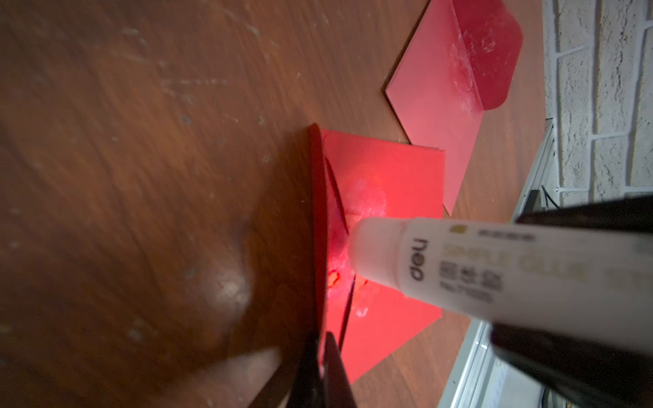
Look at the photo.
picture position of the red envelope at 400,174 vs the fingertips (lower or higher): higher
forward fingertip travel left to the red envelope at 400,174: 0.059 m
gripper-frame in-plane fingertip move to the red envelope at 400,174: right 0.043 m; up 0.047 m
